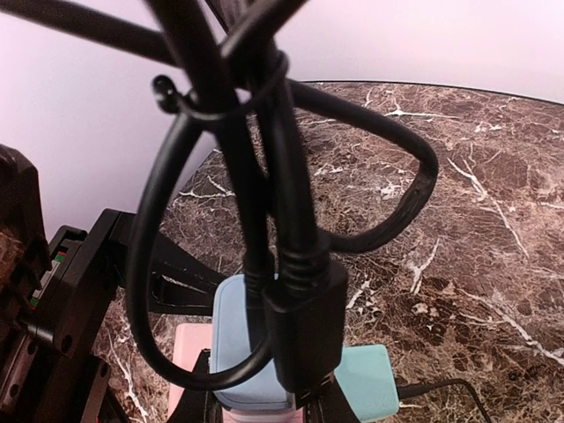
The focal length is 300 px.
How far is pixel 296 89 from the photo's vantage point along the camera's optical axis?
4.9 centimetres

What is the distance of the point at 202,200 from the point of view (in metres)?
0.538

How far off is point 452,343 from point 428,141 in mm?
275

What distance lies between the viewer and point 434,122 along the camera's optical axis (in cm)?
39.8

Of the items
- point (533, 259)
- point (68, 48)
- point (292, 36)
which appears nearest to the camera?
point (533, 259)

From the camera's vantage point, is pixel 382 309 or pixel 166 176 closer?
pixel 166 176

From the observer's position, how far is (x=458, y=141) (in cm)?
35.9

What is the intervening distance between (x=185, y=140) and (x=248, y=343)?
5.8 cm

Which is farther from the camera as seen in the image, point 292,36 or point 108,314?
point 292,36

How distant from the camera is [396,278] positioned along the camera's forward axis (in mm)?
300

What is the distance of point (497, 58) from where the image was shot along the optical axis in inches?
13.53

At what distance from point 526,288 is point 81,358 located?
1.166ft

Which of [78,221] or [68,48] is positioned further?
[78,221]

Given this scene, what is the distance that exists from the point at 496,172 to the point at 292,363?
377 millimetres

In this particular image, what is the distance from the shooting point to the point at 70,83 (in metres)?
0.419

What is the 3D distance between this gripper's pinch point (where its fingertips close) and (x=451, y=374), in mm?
224

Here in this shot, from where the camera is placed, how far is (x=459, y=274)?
267 mm

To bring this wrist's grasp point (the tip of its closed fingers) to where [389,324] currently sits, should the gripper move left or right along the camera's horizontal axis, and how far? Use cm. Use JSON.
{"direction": "right", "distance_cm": 11.6}

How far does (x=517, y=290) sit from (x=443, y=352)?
99 millimetres

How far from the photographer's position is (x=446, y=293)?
0.264m

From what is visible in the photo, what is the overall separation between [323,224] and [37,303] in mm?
338

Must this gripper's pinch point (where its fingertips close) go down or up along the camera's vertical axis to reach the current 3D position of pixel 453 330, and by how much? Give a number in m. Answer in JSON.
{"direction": "down", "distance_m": 0.061}

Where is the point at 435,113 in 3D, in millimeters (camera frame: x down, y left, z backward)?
(-154, -251, -407)

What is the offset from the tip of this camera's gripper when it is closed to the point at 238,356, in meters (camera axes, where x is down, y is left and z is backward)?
(-0.011, 0.010, 0.015)

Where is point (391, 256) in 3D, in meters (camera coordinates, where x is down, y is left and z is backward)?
(0.050, -0.131, -0.317)

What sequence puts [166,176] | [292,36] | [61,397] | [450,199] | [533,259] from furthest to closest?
[292,36]
[450,199]
[533,259]
[61,397]
[166,176]

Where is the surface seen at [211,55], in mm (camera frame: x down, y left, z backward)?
(-22, 9, -39)
